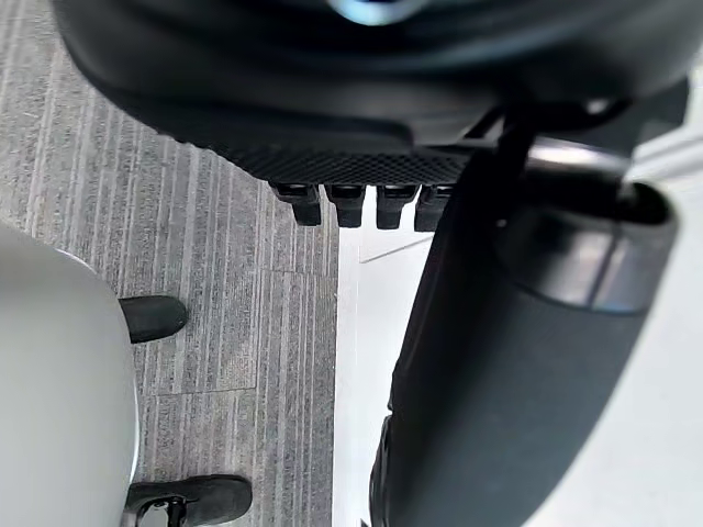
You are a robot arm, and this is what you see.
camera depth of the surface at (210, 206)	57.3 cm
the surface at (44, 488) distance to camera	12.2 cm
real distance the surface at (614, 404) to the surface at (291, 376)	49.7 cm
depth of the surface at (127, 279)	51.0 cm
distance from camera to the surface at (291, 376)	60.5 cm
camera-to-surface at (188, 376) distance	53.0 cm
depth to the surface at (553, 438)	5.1 cm
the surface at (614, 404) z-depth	22.7 cm
